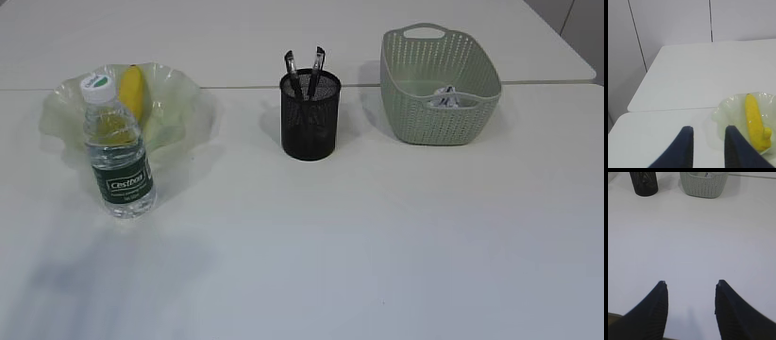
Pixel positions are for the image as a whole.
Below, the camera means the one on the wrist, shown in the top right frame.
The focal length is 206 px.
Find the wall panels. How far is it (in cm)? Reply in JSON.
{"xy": [675, 21], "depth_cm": 108.8}
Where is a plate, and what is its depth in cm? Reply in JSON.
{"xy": [727, 112], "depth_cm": 55.3}
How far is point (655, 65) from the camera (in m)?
0.939
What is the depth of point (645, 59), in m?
1.208
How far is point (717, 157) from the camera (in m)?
0.469
